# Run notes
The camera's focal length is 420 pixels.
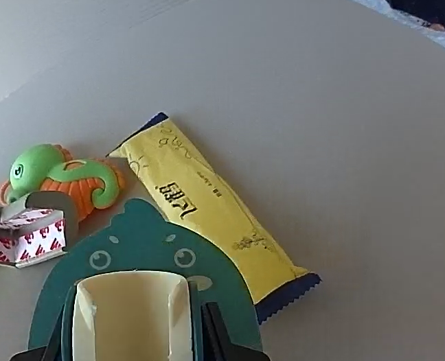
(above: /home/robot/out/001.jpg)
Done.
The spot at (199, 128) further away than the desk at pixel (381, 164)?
yep
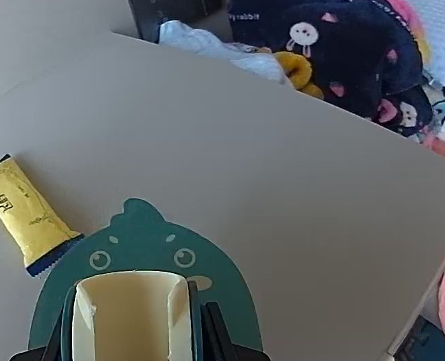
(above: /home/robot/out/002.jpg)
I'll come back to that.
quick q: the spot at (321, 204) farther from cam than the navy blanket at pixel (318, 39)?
nope
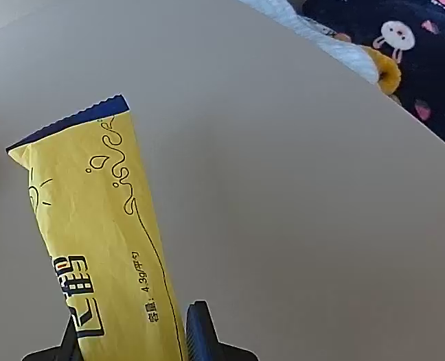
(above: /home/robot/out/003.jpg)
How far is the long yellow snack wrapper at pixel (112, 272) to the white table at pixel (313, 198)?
15.5 centimeters
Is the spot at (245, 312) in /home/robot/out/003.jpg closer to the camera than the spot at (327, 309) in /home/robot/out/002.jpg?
yep
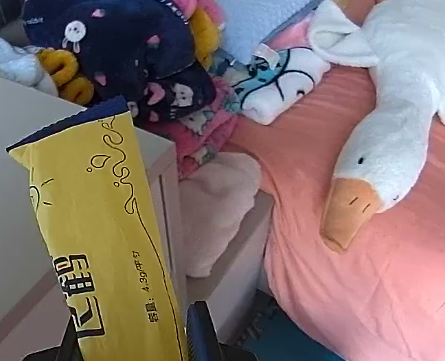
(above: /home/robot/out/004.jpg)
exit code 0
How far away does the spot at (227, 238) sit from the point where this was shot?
63.8 centimeters
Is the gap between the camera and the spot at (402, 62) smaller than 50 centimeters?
nope
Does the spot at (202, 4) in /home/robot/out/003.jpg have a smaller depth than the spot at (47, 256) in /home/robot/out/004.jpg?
nope
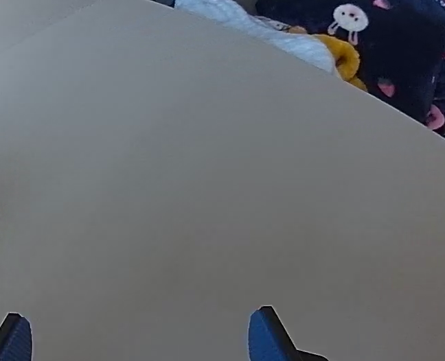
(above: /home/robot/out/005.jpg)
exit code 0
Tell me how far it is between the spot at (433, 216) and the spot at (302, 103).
12.0 centimeters
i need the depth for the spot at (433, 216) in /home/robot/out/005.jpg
23.1 centimeters
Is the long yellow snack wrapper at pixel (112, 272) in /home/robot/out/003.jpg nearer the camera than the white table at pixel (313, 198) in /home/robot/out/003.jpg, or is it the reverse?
the long yellow snack wrapper
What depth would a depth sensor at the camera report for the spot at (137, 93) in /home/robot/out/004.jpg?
55.0 centimeters
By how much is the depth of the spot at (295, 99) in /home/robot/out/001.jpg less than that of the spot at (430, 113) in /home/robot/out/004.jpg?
43.4 centimeters
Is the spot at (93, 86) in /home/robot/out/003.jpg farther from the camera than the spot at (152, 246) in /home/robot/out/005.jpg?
yep
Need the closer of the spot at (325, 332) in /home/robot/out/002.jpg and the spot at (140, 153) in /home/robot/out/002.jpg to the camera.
the spot at (325, 332) in /home/robot/out/002.jpg
